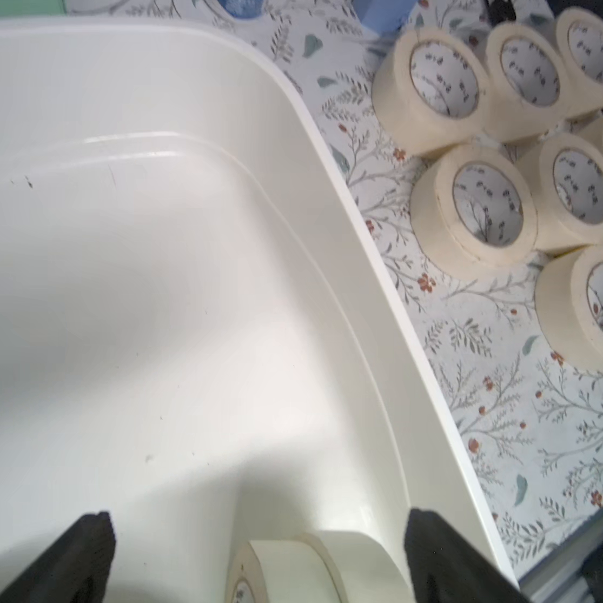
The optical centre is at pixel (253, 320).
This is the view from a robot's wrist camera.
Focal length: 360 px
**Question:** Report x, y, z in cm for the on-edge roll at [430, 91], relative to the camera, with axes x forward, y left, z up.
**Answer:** (37.3, -18.0, 22.3)

